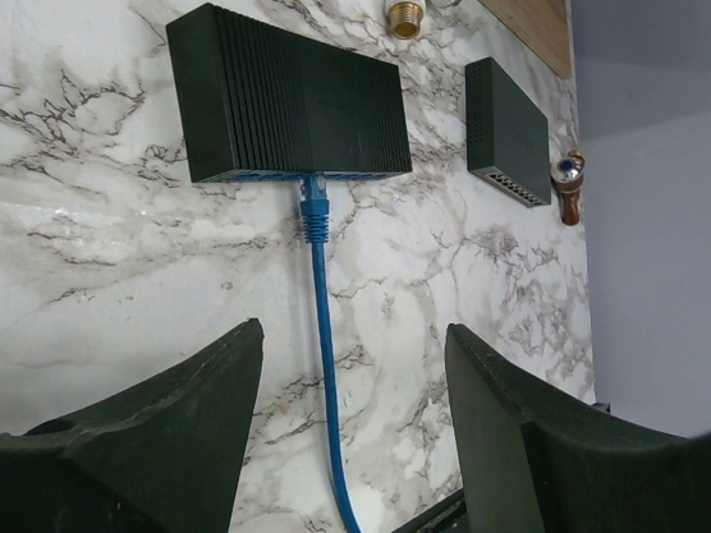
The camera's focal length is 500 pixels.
- How far is pixel x=385, y=279 to the seated plug at x=313, y=206 in millimeters? Just the number.
= 92
- Is the seated plug at x=313, y=206 farther from the camera than pixel x=385, y=279, or is it the other way around?
= pixel x=385, y=279
- Out of pixel x=15, y=242 and pixel x=444, y=453, which one is the farther away?
= pixel x=444, y=453
